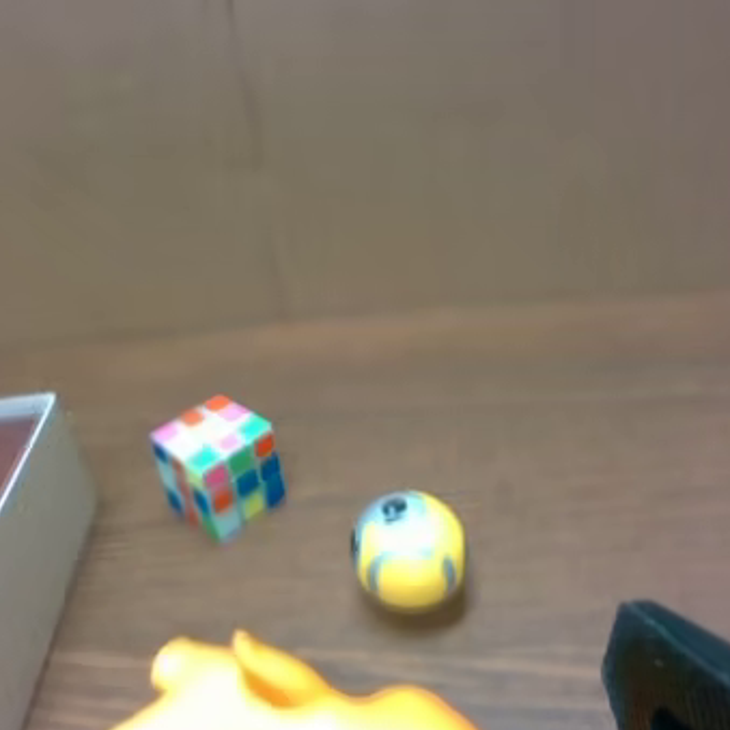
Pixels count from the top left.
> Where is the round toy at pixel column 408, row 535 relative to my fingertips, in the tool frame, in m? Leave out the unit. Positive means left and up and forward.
-0.067, -0.133, 0.202
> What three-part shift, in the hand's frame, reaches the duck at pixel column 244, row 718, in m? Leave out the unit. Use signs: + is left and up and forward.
0.008, -0.150, 0.113
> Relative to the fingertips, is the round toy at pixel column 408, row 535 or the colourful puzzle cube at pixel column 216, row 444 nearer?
round toy
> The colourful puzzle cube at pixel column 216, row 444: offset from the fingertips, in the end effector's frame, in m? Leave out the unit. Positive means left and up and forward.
0.031, -0.136, 0.295
